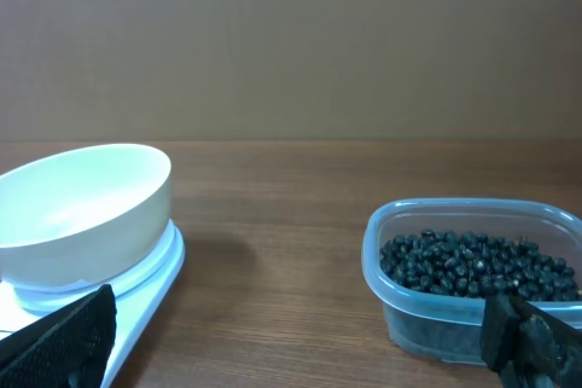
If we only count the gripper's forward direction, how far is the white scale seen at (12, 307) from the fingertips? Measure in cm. 16.8 cm.
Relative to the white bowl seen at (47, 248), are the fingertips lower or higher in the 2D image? Lower.
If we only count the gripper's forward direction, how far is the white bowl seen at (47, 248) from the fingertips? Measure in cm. 14.3 cm.
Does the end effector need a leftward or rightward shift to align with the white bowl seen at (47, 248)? Left.
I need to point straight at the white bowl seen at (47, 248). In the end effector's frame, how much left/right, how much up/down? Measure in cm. Left: 17.4 cm, then down: 8.6 cm.
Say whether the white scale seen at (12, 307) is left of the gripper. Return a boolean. True
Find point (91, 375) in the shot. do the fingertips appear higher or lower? Higher.
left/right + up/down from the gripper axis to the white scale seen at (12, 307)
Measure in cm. Left: 24.0 cm, then down: 16.3 cm.
